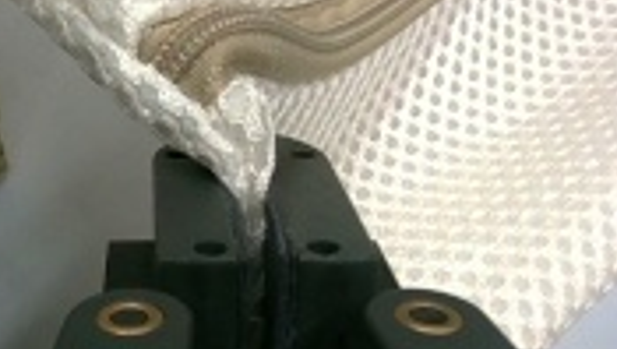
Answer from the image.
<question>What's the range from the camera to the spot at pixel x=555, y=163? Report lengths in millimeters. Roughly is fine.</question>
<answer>164 mm from the camera.</answer>
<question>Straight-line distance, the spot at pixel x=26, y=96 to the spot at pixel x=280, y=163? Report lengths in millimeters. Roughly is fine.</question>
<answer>About 73 mm, straight-line.</answer>
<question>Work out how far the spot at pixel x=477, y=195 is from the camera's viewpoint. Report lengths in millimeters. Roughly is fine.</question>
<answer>I'd estimate 155 mm.</answer>
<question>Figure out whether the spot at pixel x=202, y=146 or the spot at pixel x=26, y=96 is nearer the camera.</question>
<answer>The spot at pixel x=202, y=146, it seems.</answer>
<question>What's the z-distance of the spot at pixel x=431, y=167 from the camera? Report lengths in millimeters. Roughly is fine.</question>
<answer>157 mm.</answer>
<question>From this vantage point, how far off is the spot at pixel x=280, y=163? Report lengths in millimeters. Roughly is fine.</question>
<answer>Looks like 105 mm.</answer>
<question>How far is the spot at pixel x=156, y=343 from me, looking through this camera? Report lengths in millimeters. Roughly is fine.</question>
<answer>Around 70 mm.</answer>
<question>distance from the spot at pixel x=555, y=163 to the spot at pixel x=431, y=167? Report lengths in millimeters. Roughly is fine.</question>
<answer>approx 26 mm</answer>
